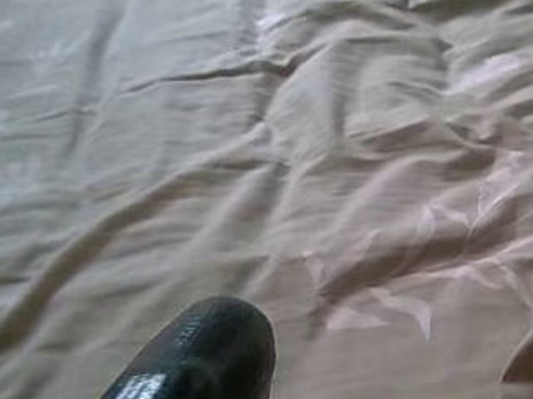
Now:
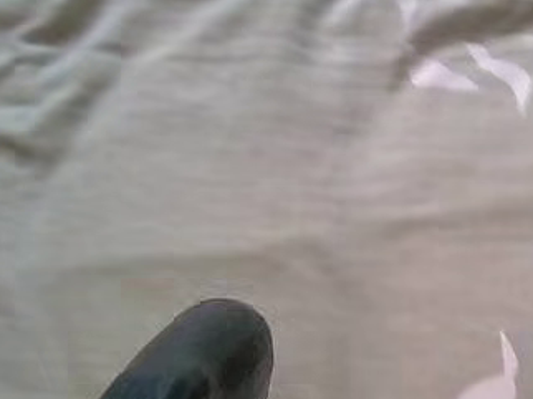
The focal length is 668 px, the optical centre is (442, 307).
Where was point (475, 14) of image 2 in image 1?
[374, 264]
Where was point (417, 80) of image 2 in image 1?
[332, 325]
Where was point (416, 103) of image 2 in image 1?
[333, 345]
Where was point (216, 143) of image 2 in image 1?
out of view
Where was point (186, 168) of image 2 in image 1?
out of view
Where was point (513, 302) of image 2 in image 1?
out of view
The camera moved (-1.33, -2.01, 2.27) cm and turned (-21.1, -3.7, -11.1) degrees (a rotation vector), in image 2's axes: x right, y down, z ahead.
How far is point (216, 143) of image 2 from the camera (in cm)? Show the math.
In image 1: out of view, so can't triangulate
Depth by eye: about 31.5 cm
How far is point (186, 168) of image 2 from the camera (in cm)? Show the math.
In image 1: out of view, so can't triangulate
Depth by eye: about 31.1 cm
